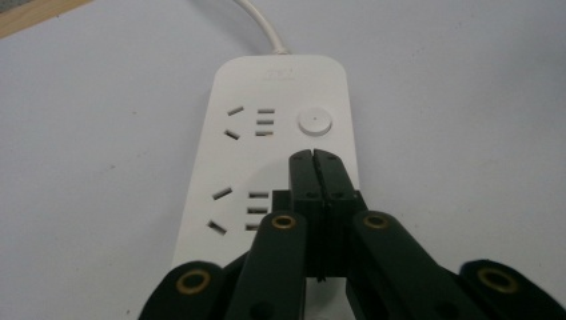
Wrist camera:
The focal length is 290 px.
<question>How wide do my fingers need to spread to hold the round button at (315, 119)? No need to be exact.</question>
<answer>14 mm</answer>
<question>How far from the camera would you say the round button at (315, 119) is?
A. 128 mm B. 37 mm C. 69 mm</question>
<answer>A.</answer>
